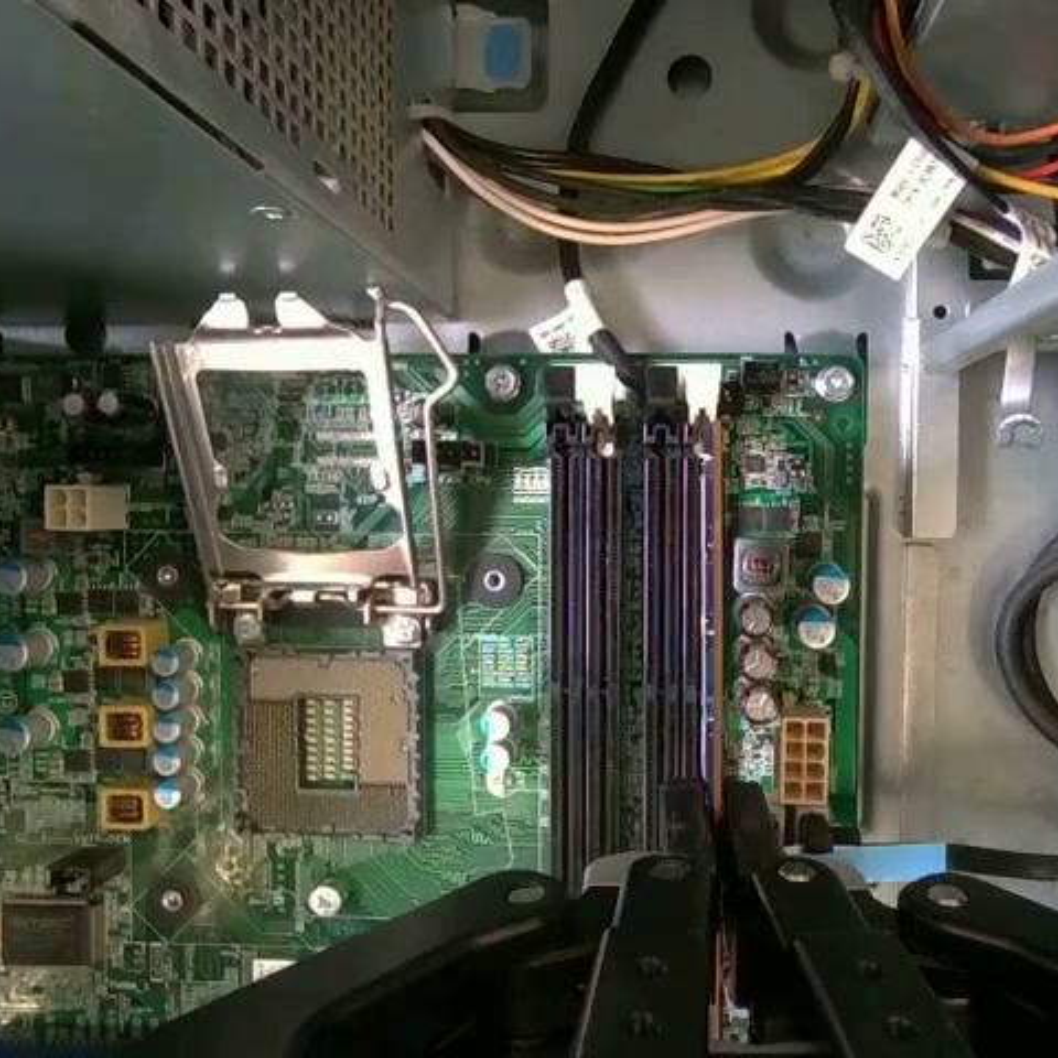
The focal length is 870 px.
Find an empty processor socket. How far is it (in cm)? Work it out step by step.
Position in the image: (325, 739)
Edge pixels: (331, 655), (331, 832)
Apparent size = 832 - 655 = 177 px
True size ≈ 4.0 cm
Distance = focal length · true size / apparent size = 870 · 4.0 / 177 = 19.7 cm
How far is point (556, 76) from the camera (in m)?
0.199
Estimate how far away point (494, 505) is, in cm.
19.3
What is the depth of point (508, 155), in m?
0.179
